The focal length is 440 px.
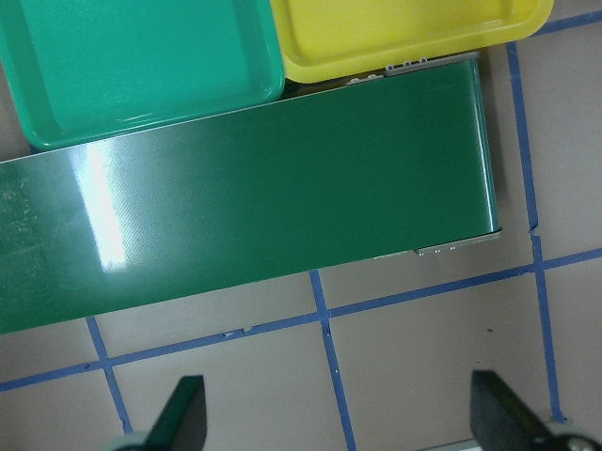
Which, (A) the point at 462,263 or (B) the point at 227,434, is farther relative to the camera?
(B) the point at 227,434

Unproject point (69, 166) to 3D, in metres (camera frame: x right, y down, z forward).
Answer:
(-0.199, -0.052, 0.373)

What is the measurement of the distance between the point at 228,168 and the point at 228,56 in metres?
0.122

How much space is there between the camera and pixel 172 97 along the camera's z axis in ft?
1.403

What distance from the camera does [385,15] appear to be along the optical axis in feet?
1.375

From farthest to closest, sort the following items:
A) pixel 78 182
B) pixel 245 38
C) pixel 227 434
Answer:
pixel 227 434 → pixel 245 38 → pixel 78 182

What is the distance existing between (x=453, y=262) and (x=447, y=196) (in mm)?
114

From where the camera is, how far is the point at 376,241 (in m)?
0.388

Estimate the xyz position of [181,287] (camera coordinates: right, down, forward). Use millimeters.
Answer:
(-109, 54, 392)

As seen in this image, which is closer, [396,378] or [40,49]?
[40,49]

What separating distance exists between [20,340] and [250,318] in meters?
0.254

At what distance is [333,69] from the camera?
0.402 meters

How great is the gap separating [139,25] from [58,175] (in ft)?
0.531

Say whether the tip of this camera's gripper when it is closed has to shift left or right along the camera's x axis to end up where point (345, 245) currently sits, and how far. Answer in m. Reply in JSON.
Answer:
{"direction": "right", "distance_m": 0.026}

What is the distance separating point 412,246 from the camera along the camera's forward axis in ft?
1.279

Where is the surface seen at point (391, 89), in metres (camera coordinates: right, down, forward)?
(0.075, -0.116, 0.368)

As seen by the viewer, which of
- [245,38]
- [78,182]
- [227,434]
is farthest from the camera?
[227,434]

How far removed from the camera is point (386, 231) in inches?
15.23

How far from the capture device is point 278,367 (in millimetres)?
490

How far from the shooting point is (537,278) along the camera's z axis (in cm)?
47.6

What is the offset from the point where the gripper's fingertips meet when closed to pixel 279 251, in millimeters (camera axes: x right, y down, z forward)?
(-32, -36, 228)

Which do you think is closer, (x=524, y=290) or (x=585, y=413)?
(x=524, y=290)

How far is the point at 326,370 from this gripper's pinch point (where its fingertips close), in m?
0.348

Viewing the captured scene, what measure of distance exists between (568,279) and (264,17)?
41.7 cm

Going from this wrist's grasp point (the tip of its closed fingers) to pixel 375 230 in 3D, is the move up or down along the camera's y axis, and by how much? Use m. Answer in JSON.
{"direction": "up", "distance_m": 0.055}

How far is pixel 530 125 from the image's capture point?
444mm

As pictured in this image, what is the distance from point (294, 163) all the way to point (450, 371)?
0.305 meters
